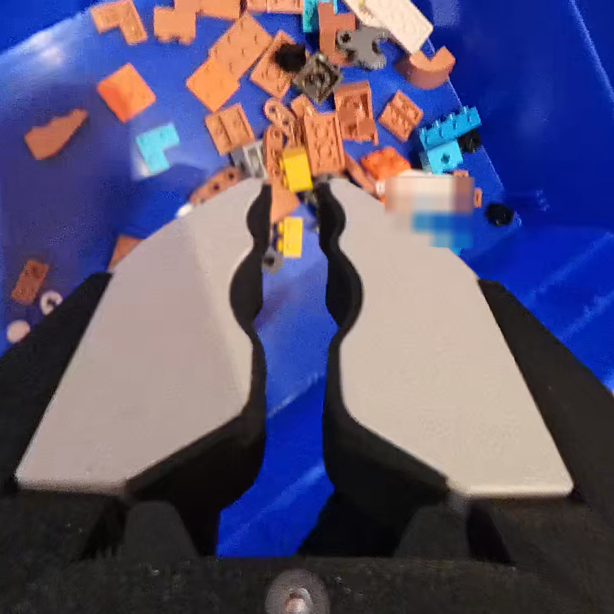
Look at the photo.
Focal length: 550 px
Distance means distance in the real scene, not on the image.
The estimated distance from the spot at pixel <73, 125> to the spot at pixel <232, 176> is 2.5 in.
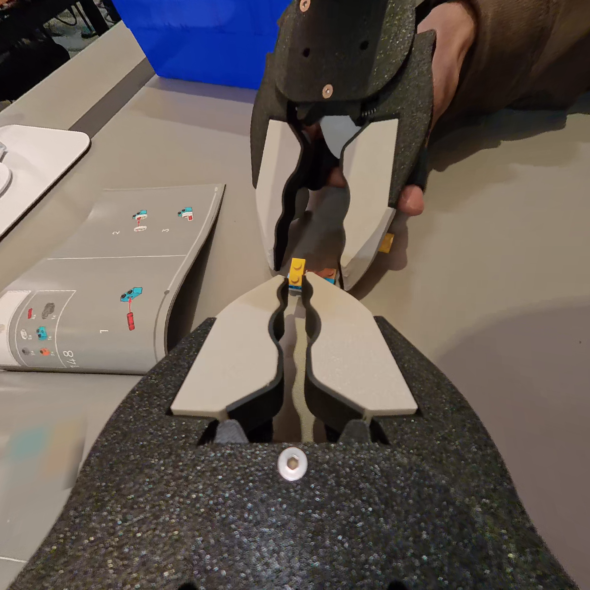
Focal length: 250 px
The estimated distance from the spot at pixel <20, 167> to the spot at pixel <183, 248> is 10.4 in.
